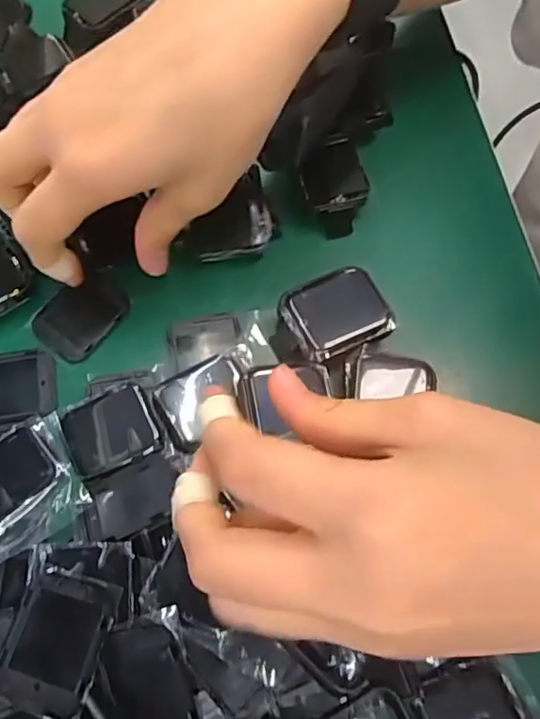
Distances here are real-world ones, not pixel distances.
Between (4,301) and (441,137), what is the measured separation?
23.6 centimetres

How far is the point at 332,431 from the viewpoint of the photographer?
18.1 centimetres

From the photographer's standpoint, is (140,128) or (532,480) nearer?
(532,480)

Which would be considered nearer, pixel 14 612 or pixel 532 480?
pixel 532 480

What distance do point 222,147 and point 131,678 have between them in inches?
7.25

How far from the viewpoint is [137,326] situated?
0.847 ft

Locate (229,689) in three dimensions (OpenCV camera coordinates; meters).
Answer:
(-0.014, 0.109, 0.183)

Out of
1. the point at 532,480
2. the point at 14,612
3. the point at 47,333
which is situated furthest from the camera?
the point at 47,333

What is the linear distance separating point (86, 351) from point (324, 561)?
0.503ft

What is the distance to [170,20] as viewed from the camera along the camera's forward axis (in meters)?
0.189

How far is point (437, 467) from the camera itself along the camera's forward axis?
5.79 inches

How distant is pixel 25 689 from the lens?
173 mm

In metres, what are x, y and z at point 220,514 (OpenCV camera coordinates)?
(-0.015, 0.046, 0.164)

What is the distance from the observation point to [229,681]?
0.184 m

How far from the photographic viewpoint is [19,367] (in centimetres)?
24.2

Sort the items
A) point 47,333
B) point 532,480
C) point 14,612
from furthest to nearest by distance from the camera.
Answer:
point 47,333 → point 14,612 → point 532,480

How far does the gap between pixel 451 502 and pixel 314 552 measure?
0.114 feet

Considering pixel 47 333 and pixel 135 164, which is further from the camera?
pixel 47 333

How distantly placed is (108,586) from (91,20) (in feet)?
0.965

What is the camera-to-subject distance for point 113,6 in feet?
1.025

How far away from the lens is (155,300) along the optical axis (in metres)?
0.263

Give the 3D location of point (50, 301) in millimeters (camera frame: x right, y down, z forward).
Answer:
(-104, -27, 254)

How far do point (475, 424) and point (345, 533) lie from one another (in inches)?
2.16
